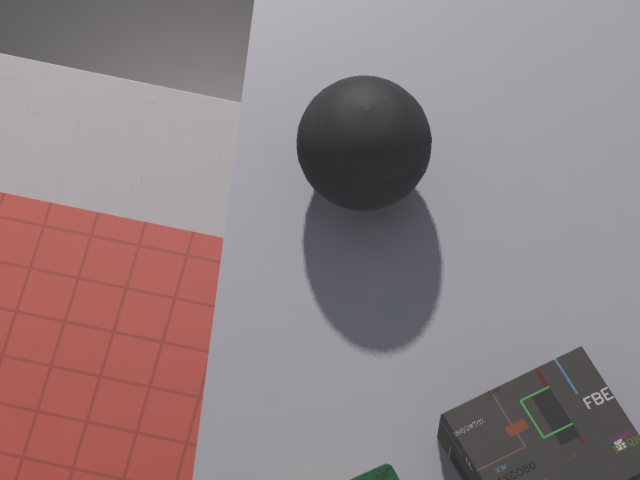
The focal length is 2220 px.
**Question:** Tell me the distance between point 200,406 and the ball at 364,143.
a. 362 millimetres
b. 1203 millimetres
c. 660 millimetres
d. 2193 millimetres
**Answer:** a

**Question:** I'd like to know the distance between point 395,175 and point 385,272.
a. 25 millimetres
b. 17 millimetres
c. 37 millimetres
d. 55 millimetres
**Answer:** d

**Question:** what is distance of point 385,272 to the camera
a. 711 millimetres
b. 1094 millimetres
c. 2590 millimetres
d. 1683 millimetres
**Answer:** b

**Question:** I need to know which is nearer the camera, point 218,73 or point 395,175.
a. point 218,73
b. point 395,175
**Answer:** b

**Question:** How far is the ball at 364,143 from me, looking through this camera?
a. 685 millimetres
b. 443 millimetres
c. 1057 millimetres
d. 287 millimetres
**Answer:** c

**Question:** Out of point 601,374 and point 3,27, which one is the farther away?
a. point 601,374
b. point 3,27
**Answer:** b

